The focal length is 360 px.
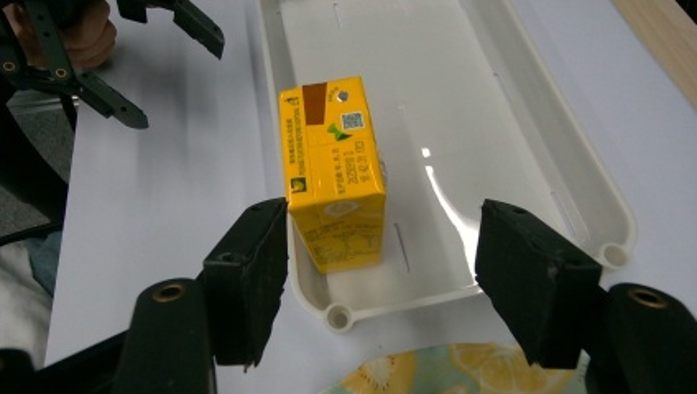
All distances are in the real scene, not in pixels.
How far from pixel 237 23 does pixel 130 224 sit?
214 mm

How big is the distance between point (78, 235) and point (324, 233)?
20.2 centimetres

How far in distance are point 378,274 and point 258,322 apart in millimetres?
167

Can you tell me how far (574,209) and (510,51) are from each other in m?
0.137

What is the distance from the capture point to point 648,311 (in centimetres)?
6.0

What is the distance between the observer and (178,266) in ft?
0.804

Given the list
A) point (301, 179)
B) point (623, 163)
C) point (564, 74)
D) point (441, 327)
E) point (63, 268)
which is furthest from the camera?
point (564, 74)

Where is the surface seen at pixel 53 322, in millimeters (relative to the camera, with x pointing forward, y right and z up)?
(231, -191, -82)

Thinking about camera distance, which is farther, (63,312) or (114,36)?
(114,36)

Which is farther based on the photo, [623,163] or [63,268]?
[623,163]

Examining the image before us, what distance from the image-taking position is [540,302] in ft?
0.237

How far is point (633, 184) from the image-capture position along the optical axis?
26.4cm

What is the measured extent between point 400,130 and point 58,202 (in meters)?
0.504

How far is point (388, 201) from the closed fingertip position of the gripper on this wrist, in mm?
148

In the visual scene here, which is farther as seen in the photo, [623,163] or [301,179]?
[623,163]

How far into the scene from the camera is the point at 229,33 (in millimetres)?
340

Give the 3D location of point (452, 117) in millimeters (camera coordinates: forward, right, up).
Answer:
(287, 84, 64)

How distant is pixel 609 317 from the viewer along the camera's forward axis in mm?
63

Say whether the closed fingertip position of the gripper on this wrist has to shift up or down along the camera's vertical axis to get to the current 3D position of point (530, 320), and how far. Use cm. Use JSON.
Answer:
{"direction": "down", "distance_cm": 2.0}

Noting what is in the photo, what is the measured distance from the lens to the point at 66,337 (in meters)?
0.227

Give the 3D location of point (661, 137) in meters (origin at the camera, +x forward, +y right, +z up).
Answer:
(0.281, 0.248, 0.048)

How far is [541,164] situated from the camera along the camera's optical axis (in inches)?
10.41

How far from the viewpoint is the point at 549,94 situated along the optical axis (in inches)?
10.05

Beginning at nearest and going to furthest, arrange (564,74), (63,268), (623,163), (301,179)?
1. (301,179)
2. (63,268)
3. (623,163)
4. (564,74)

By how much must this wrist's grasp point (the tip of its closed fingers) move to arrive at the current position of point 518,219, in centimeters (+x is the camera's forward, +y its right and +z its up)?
(-2.6, 3.2, 0.1)

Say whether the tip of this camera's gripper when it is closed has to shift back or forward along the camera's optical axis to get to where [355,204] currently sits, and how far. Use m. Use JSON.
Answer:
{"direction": "forward", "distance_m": 0.036}

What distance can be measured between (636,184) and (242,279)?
30.8 centimetres
